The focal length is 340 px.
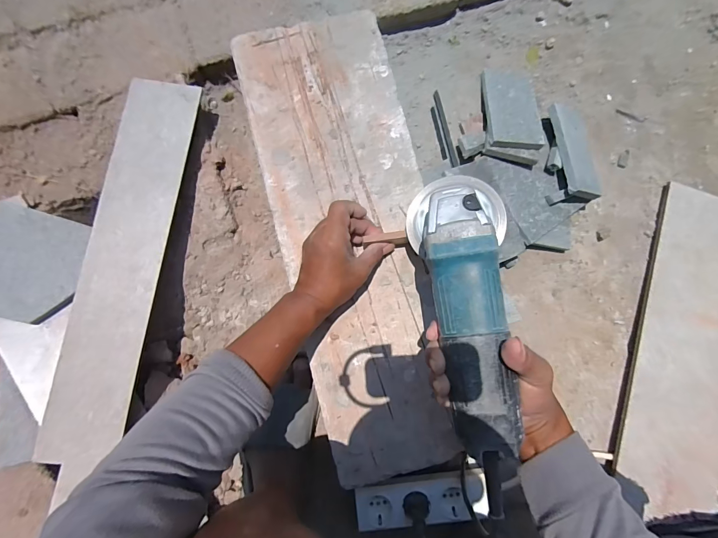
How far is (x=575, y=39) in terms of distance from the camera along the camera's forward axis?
23.03 inches

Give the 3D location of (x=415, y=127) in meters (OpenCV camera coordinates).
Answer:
(0.093, -0.235, 0.558)

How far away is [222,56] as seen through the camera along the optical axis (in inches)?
19.63

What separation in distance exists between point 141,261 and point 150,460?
305 millimetres

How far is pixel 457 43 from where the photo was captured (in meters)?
0.57

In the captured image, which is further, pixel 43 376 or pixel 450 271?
pixel 43 376

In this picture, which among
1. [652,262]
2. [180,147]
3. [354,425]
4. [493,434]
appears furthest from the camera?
[652,262]

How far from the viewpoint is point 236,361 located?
0.969 feet

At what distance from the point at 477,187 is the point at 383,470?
0.35m

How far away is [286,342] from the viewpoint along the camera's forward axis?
32.9cm

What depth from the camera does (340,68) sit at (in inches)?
17.55

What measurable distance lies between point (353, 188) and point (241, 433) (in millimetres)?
301

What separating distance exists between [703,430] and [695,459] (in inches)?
1.79

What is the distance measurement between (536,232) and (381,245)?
0.877ft

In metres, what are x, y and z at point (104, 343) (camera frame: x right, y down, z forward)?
(-0.326, 0.095, 0.434)

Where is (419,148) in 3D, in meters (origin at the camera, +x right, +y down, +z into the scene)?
(0.099, -0.198, 0.553)

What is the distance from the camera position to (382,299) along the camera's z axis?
427 millimetres

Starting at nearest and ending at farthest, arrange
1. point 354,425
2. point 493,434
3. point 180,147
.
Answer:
point 493,434 → point 354,425 → point 180,147

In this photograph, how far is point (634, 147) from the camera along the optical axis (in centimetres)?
57.5

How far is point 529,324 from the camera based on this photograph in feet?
1.74

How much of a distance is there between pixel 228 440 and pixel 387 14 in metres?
0.61

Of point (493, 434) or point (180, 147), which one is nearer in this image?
point (493, 434)

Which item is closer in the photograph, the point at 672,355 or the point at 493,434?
the point at 493,434
